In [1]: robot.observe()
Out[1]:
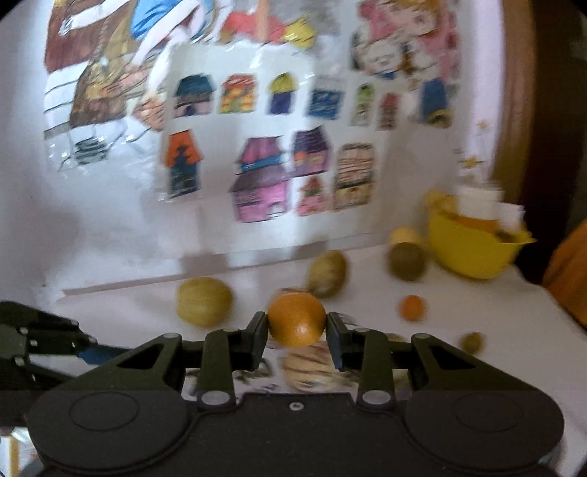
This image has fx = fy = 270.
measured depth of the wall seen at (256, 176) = 33 cm
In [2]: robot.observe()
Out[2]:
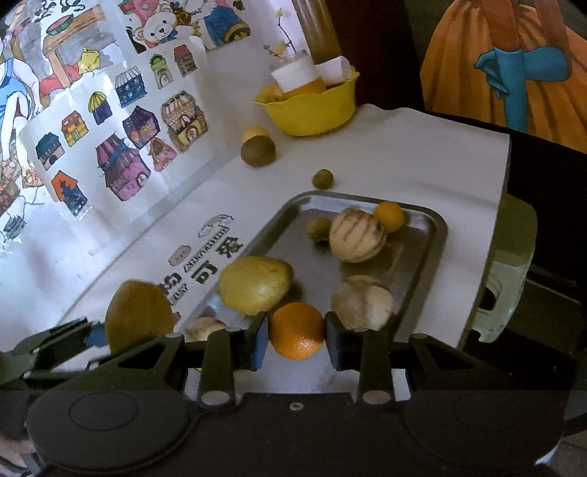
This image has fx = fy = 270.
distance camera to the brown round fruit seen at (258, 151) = 45 cm
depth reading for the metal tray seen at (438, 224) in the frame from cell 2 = 25 cm
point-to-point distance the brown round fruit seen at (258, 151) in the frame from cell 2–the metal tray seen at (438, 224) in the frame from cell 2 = 33 cm
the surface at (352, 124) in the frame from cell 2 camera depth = 48 cm
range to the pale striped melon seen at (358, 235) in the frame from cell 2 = 24 cm
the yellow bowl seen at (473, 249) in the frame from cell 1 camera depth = 35 cm
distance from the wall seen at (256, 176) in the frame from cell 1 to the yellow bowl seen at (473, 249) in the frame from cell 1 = 33 cm
